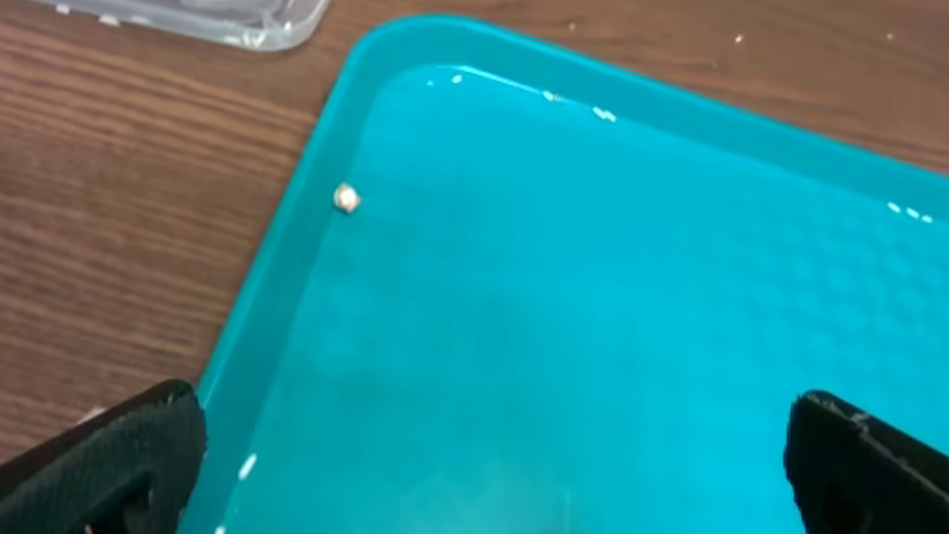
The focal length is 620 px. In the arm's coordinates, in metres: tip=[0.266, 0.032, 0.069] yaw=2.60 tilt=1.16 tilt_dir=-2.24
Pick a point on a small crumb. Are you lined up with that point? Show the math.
Small crumb: at (348, 199)
Spot straight below the gripper: (408, 520)
Gap right in the image ≈ -0.030 m
Gap up in the image ≈ 0.094 m
Image right, in the arm's axes = (cos(yaw), sin(yaw)) = (cos(2.60), sin(2.60)) = (-0.857, 0.516)
Image up, in the arm's axes = (-sin(yaw), cos(yaw)) = (-0.516, -0.857)
Move = gap right * image right + gap up * image up = -0.030 * (-0.857, 0.516) + 0.094 * (-0.516, -0.857) = (-0.023, -0.096) m
Goal = tip + move = (0.266, 0.032) + (-0.023, -0.096) = (0.243, -0.064) m
Distance to move = sqrt((-0.023)^2 + (-0.096)^2) = 0.099 m
Lined up (within 0.02 m)? 0.099 >= 0.02, so no
